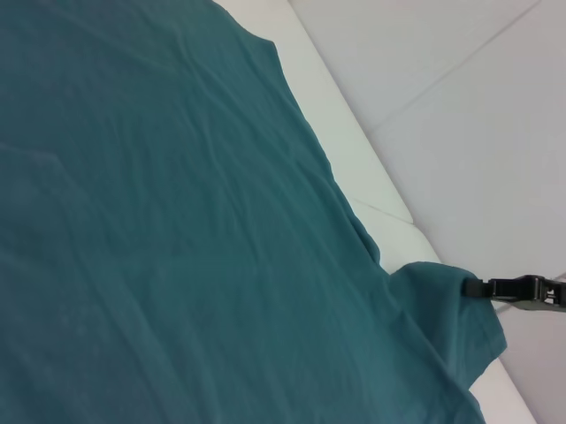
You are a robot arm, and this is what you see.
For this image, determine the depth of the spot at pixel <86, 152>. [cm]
33.9

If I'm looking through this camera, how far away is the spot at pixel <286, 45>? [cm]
90.2

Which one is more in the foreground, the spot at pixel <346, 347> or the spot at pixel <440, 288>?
spot at pixel <346, 347>

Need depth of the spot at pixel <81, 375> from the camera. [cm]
24.3

